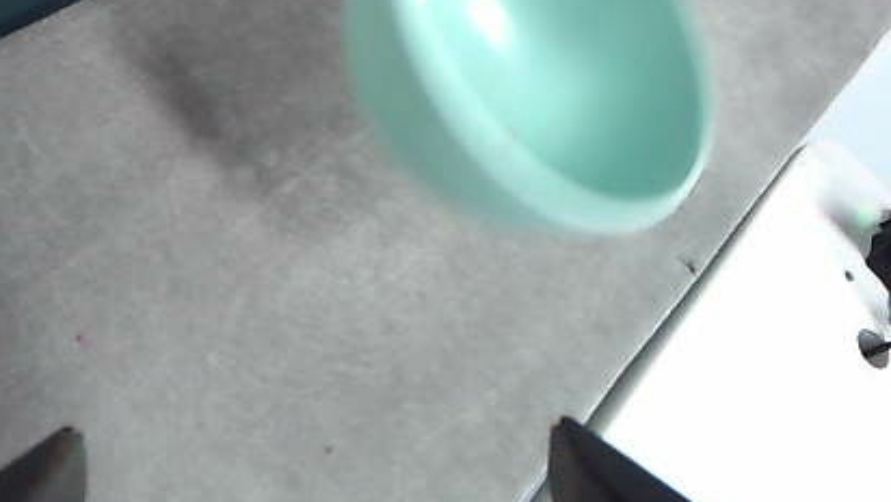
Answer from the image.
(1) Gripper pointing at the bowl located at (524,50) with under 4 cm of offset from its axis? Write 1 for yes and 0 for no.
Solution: 0
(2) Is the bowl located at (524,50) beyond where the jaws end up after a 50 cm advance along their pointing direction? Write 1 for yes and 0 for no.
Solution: 0
